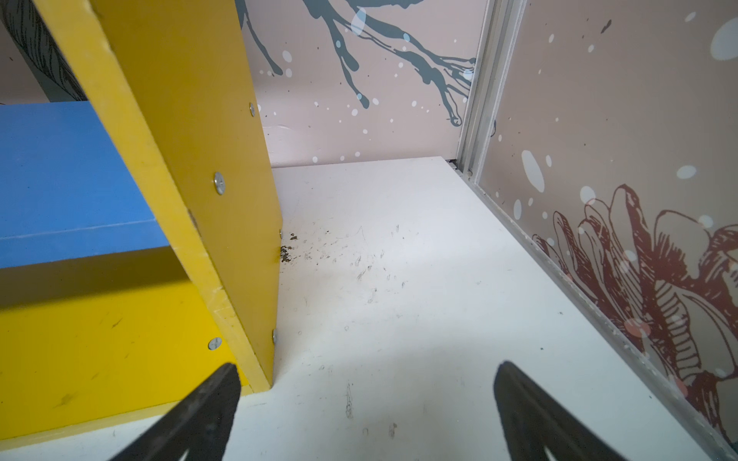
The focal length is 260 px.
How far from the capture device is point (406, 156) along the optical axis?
0.504m

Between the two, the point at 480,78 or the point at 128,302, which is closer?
the point at 128,302

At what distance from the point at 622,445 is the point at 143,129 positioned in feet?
0.967

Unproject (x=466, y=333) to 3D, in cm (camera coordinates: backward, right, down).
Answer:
(-22.3, 8.5, 8.6)

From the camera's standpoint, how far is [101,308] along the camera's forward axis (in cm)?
22.4

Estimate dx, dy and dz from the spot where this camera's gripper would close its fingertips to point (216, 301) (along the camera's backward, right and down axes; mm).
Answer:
(-33, -73, -16)

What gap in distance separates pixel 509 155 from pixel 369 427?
15.74 inches

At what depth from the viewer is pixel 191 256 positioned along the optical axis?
4.33 inches

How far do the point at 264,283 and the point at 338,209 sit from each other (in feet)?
0.574

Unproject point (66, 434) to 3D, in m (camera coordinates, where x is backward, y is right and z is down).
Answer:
(-0.164, -0.190, 0.123)

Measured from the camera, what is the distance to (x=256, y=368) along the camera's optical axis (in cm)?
16.8

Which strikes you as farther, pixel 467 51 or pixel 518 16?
pixel 467 51

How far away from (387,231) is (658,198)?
9.87 inches

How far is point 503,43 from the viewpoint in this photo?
1.255 ft

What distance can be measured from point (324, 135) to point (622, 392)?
461 mm

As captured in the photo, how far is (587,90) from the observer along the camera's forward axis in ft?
0.905

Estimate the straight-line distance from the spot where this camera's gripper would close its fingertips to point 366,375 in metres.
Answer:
0.116

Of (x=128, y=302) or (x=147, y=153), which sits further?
(x=128, y=302)

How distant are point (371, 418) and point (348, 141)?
0.401 meters

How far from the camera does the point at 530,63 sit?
349 mm

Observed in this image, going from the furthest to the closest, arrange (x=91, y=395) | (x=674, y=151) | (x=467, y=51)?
(x=467, y=51) > (x=674, y=151) > (x=91, y=395)

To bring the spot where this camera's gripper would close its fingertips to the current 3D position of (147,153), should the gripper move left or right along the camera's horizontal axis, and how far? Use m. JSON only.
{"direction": "left", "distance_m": 0.071}

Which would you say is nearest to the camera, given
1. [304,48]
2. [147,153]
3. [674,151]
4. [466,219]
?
[147,153]

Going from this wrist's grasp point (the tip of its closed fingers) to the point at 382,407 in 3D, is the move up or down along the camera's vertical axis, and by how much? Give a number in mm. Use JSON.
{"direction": "down", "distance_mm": 68}

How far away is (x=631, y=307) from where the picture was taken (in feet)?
0.847

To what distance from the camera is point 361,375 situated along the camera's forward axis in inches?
7.71

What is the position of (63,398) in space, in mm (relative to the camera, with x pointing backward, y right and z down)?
(-173, -202, 107)
